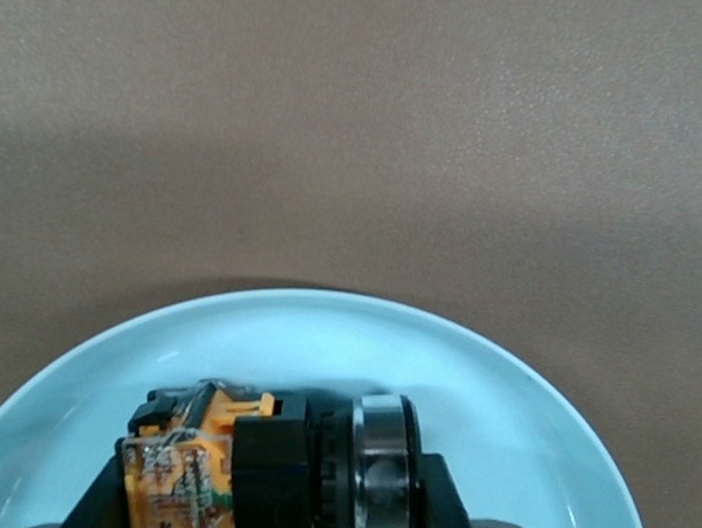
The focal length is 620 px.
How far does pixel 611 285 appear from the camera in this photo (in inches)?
6.52

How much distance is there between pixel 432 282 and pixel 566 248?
1.41 inches

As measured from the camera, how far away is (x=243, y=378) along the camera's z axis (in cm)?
15.8

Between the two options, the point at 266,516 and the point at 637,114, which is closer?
the point at 266,516

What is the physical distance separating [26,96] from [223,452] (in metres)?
0.10

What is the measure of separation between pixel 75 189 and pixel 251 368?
6.3 cm

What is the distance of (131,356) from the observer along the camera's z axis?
14.9cm

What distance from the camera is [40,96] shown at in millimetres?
145

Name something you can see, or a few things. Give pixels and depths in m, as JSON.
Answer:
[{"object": "orange switch", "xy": [266, 487], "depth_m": 0.131}]

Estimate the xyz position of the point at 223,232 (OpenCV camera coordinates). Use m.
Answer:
(-0.032, -0.008, 0.154)

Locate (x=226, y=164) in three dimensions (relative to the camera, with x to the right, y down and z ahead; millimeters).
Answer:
(-31, -25, 152)

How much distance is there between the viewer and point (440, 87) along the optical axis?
0.501 feet

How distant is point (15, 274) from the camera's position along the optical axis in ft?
0.50

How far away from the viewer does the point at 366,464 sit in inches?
5.36

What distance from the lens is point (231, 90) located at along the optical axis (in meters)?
0.15

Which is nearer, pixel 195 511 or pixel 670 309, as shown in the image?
pixel 195 511

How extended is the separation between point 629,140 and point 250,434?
0.386 ft
